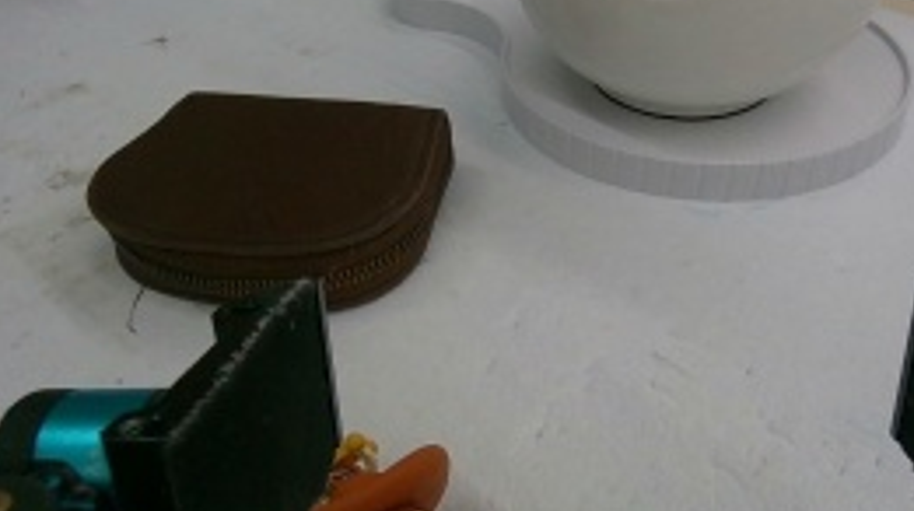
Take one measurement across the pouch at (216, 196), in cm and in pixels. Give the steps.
True span ≈ 10.6 cm
Edges: (89, 189), (435, 209)
Span in pixels = √((435 − 89)² + (209 − 189)²) = 347 px
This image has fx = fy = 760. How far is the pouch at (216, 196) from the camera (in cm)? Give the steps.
Depth = focal length × true span / span in pixels = 760 × 10.6 / 347 = 23.2 cm
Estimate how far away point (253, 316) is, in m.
0.092
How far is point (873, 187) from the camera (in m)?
0.277
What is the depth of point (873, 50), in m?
0.322
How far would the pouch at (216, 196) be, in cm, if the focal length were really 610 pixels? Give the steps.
Depth = focal length × true span / span in pixels = 610 × 10.6 / 347 = 18.6 cm
